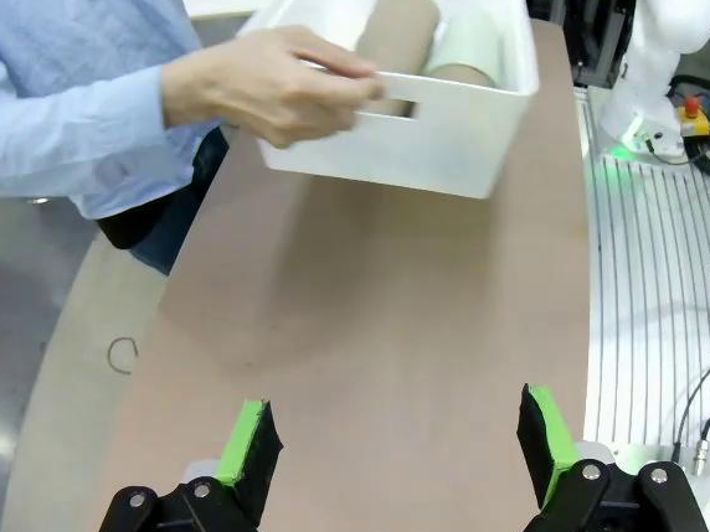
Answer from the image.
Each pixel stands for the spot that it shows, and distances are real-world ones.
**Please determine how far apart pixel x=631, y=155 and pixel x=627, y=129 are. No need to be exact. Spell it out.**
Six centimetres

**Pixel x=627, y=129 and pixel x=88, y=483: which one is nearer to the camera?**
Pixel x=627, y=129

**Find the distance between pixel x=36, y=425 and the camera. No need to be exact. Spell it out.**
One hundred forty-four centimetres

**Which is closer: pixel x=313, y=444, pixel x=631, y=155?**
Pixel x=313, y=444

